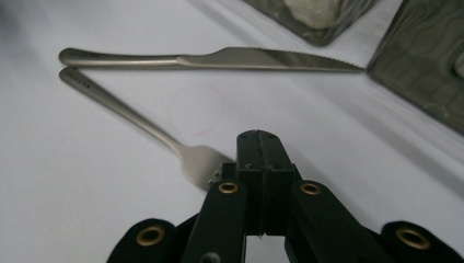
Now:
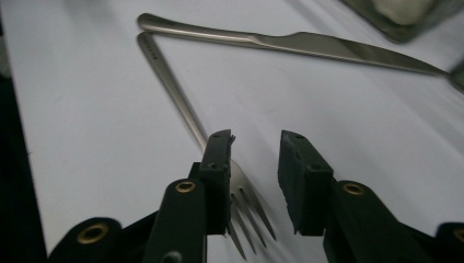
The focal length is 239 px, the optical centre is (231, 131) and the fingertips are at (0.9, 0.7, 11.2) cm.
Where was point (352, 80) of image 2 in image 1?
[282, 88]
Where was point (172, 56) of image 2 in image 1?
[104, 86]
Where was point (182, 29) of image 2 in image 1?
[107, 59]
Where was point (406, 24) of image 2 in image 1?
[322, 28]
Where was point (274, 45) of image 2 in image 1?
[201, 64]
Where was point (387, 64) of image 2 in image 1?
[311, 67]
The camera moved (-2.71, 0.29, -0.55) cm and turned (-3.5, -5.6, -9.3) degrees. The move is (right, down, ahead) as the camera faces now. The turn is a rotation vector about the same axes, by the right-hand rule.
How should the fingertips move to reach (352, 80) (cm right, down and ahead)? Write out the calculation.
Same point in image 1: (282, 88)
Lens distortion: small
Corrected for the turn = (282, 88) rotated by (3.5, 5.6, 9.3) degrees = (316, 83)
Shift in x = 316 - 352 = -36 px
Pixels from centre = 316 - 231 = 85 px
Depth = (focal length × move right - pixels from centre × move ahead) / shift = (239 × (-2.71) - 85 × (-0.55)) / (-36) = (-647.69 - (-46.75)) / (-36) = -600.94 / (-36) = 16.7 cm
Right of the camera = (x - centre x) × depth / focal length = (352 - 231) × 16.7 / 239 = 8.5 cm
Down from the camera = (y - centre y) × depth / focal length = (80 - 131) × 16.7 / 239 = -3.6 cm
From the fingertips = (right, down, depth) - fingertips = (8.5, -3.6, 16.7) - (0.9, 0.7, 11.2) = (7.6, -4.3, 5.5) cm
Between the fingers? no
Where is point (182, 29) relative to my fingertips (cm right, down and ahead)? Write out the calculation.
Same point in image 1: (107, 59)
Lens distortion: small
Corrected for the turn = (107, 59) rotated by (3.5, 5.6, 9.3) degrees = (147, 29)
Shift in x = 147 - 182 = -35 px
Pixels from centre = 147 - 231 = -84 px
Depth = (focal length × move right - pixels from centre × move ahead) / shift = (239 × (-2.71) - (-84) × (-0.55)) / (-35) = (-647.69 - 46.2) / (-35) = -693.89 / (-35) = 19.8 cm
Right of the camera = (x - centre x) × depth / focal length = (182 - 231) × 19.8 / 239 = -4.1 cm
Down from the camera = (y - centre y) × depth / focal length = (29 - 131) × 19.8 / 239 = -8.5 cm
From the fingertips = (right, down, depth) - fingertips = (-4.1, -8.5, 19.8) - (0.9, 0.7, 11.2) = (-5.0, -9.2, 8.6) cm
Between the fingers? no
